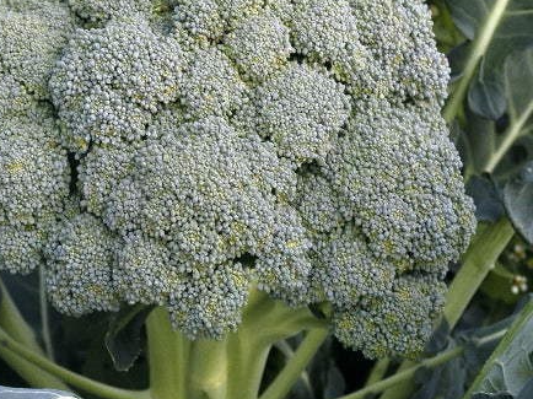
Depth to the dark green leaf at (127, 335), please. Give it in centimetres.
Looks like 42.0 cm.
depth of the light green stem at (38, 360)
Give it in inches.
I'd say 17.7 in.
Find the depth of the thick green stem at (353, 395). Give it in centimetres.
The camera is 44.0 cm from the thick green stem at (353, 395).
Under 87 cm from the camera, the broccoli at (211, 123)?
Yes.
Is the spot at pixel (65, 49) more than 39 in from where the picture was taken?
No.
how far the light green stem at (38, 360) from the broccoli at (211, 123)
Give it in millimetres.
Straight line: 111 mm.
